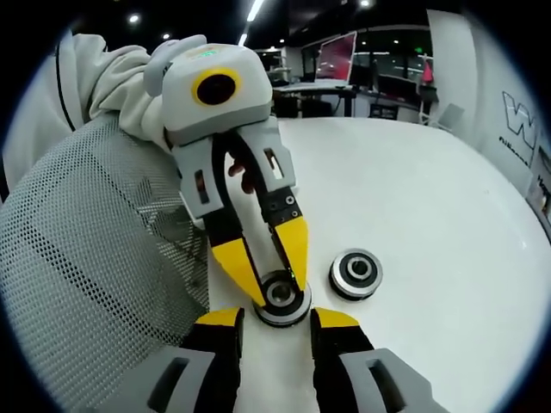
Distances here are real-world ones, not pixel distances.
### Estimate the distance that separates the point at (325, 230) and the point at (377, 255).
About 60 millimeters, straight-line.

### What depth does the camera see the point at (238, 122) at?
110 millimeters from the camera.

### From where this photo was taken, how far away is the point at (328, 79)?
576 millimeters.

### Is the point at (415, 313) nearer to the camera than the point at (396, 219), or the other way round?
The point at (415, 313) is closer.

